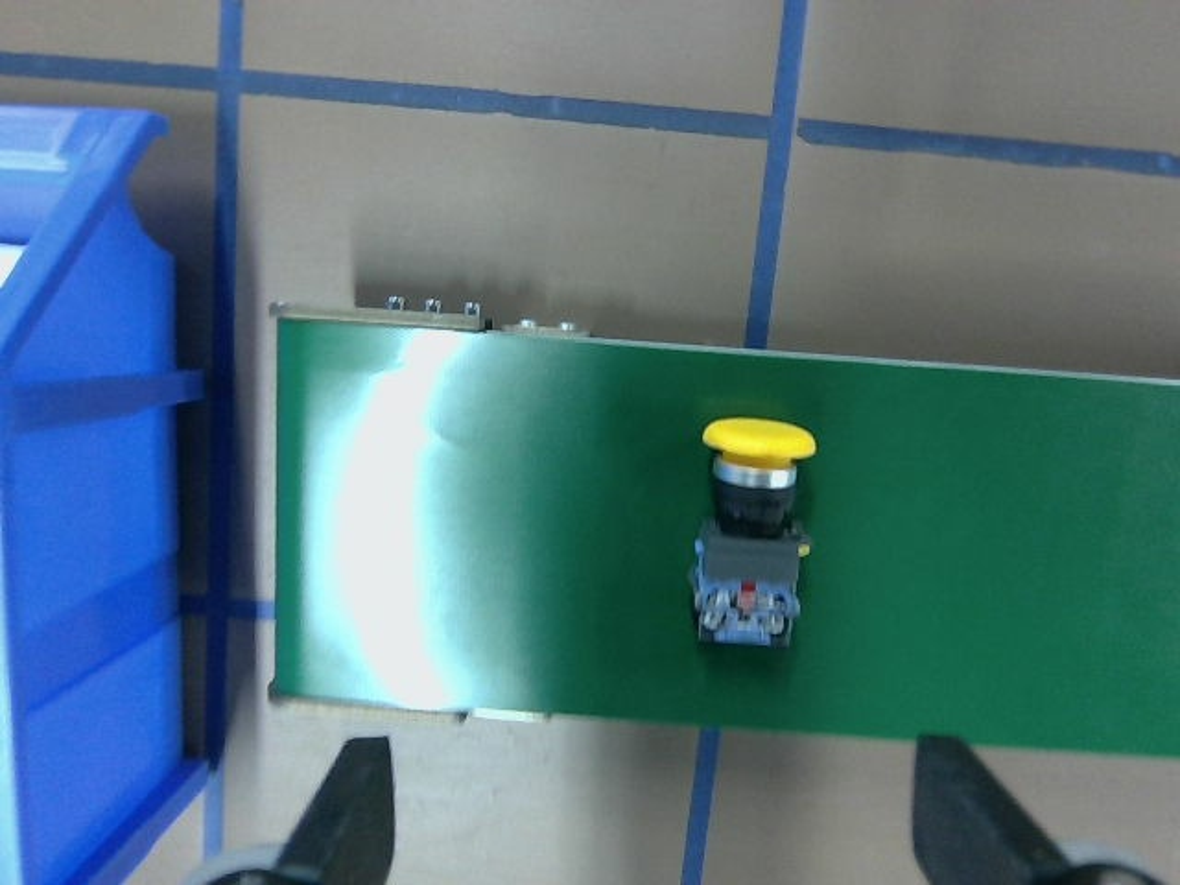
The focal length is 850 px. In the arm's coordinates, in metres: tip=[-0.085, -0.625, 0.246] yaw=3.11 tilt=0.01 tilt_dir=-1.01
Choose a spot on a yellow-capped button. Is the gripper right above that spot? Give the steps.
Yellow-capped button: at (767, 443)
Spot straight below the gripper: (633, 548)
Gap right in the picture ≈ 0.049 m
Gap up in the picture ≈ 0.043 m
Picture right, in the arm's axes = (cos(yaw), sin(yaw)) = (cos(3.11), sin(3.11)) = (-1.000, 0.032)
Picture up, in the arm's axes = (-sin(yaw), cos(yaw)) = (-0.032, -1.000)
Move = gap right × picture right + gap up × picture up = 0.049 × (-1.000, 0.032) + 0.043 × (-0.032, -1.000) = (-0.050, -0.041) m
Target = tip + move = (-0.085, -0.625) + (-0.050, -0.041) = (-0.135, -0.666) m
Distance to move = √((-0.050)² + (-0.041)²) = 0.065 m
Lined up (within 0.02 m)? 0.065 ≥ 0.02, so no
